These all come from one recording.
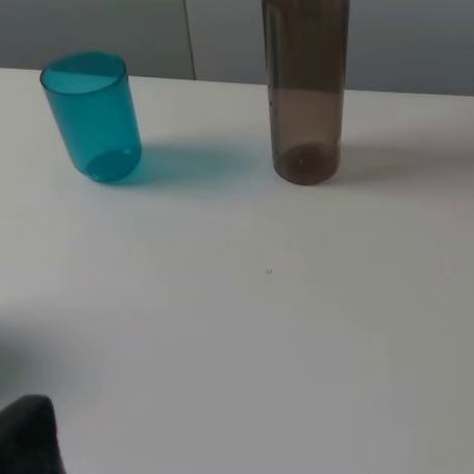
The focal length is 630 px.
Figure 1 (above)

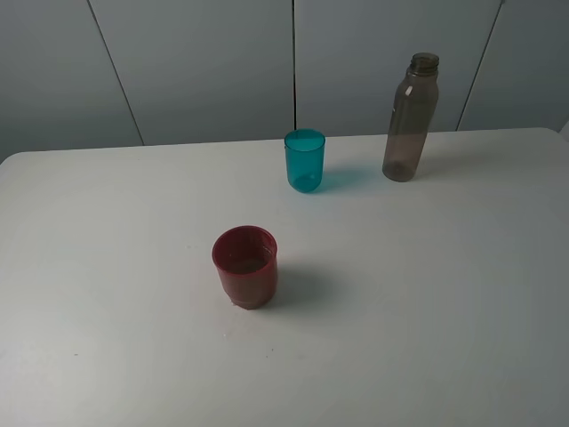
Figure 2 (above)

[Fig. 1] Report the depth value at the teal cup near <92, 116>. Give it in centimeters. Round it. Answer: 52 centimeters.
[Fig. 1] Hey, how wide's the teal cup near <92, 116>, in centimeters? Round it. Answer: 7 centimeters.
